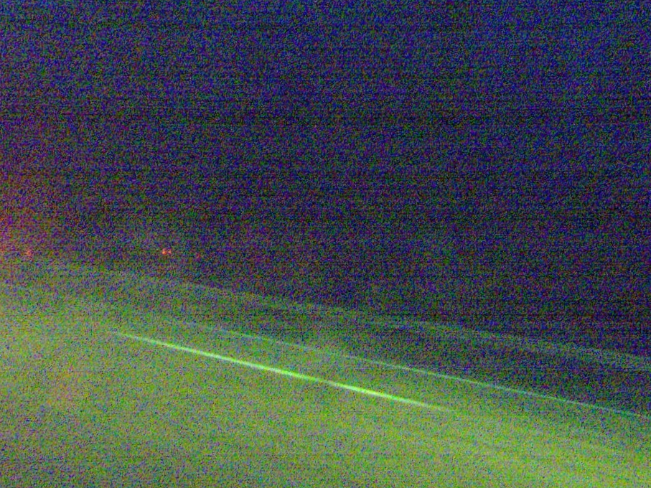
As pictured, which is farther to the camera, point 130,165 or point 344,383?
point 130,165

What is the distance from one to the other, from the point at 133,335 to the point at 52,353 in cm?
285

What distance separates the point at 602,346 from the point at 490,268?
85.6ft

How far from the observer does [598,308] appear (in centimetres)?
3285

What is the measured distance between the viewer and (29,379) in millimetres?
7891

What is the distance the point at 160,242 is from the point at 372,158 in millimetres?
19833

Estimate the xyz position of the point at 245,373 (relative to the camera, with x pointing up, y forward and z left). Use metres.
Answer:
(-1.88, 10.67, 1.19)

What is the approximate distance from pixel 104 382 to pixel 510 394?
7.02 m

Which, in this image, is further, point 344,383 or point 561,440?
point 344,383

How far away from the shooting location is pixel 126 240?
41852 millimetres

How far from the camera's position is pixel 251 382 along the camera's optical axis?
32.2 feet

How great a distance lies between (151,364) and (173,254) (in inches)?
1314

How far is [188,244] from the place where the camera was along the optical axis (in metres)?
43.1

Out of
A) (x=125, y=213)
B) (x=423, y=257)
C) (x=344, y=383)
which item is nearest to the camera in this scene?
(x=344, y=383)

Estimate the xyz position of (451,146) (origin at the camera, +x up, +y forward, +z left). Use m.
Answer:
(3.96, 29.94, -5.38)

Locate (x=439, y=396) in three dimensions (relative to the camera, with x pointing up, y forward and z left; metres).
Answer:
(-2.21, 10.51, -1.73)

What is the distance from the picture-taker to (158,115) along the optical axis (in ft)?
188

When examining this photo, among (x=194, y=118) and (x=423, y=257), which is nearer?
(x=423, y=257)

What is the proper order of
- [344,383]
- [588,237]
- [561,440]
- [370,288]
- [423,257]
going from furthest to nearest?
[370,288] > [588,237] > [423,257] > [344,383] > [561,440]

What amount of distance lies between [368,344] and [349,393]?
8.73 m

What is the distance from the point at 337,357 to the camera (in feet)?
47.6

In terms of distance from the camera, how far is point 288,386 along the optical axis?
31.8 feet

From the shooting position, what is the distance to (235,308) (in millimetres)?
21601
